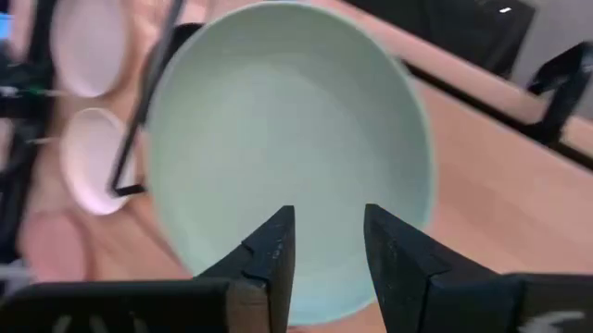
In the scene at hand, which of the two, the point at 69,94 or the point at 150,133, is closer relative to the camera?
the point at 150,133

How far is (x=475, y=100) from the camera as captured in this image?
0.924 ft

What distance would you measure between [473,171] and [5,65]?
0.816 metres

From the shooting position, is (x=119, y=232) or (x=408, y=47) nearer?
(x=408, y=47)

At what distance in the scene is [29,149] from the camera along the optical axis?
0.615 meters

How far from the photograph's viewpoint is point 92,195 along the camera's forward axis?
55.8cm

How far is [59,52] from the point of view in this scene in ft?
1.765

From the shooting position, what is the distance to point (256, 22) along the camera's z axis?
0.175m

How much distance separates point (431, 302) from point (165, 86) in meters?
0.212

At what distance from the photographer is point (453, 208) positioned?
0.585ft

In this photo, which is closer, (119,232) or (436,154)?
(436,154)

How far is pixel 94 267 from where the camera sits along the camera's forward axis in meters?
0.592

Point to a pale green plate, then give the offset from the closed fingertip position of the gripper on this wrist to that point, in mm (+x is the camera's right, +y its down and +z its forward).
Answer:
[288,139], offset (-20, -39, 101)

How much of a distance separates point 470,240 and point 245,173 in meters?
0.154

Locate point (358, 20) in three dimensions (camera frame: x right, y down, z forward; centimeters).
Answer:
(5.9, -15.6, 31.8)

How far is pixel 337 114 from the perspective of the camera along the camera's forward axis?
195mm

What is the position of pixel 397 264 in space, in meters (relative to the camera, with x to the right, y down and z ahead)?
(0.024, 0.024, 0.075)

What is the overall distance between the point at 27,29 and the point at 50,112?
6.53 inches
